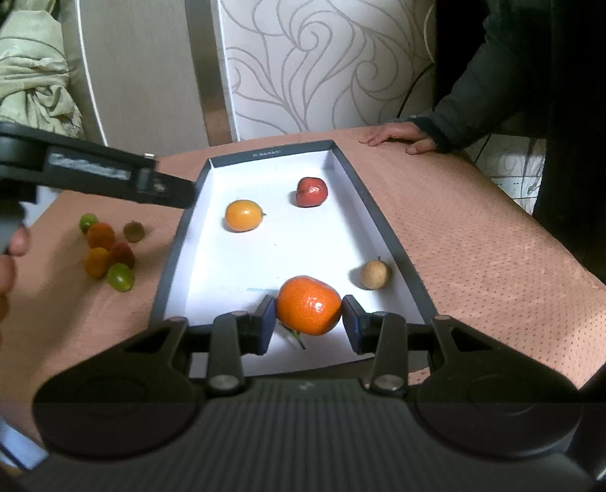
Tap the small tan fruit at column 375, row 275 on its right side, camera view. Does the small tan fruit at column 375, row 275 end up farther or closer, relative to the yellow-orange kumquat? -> Closer
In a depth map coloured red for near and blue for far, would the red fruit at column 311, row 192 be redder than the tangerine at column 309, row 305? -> No
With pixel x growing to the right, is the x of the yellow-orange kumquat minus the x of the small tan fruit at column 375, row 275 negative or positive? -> Negative
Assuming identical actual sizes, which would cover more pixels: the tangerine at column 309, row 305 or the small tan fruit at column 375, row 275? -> The tangerine
